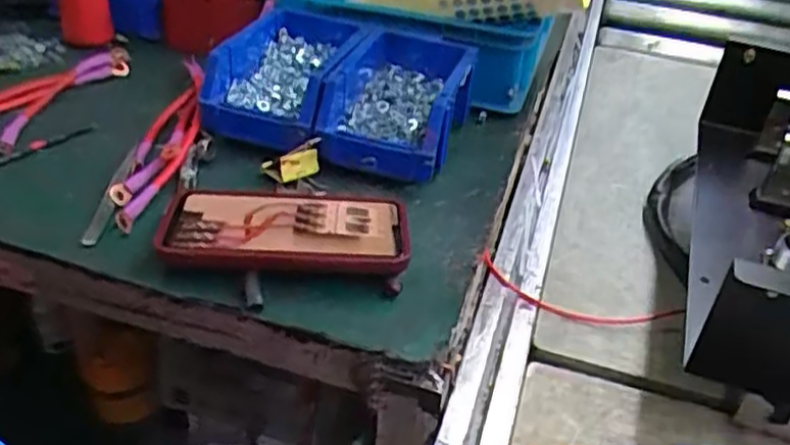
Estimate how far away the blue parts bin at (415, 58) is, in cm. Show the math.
Endpoints: (412, 33), (378, 175)
Physical span ≈ 12.9 cm
Span in the image = sqrt((412 - 378)^2 + (175 - 33)^2) = 146 px
Focal length ≈ 730 px
Depth = focal length * physical span / span in the image = 730 * 12.9 / 146 = 64.5 cm
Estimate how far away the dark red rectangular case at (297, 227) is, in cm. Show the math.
Endpoints: (156, 229), (410, 237)
Physical span ≈ 17.2 cm
Span in the image = sqrt((410 - 156)^2 + (237 - 229)^2) = 254 px
Depth = focal length * physical span / span in the image = 730 * 17.2 / 254 = 49.4 cm
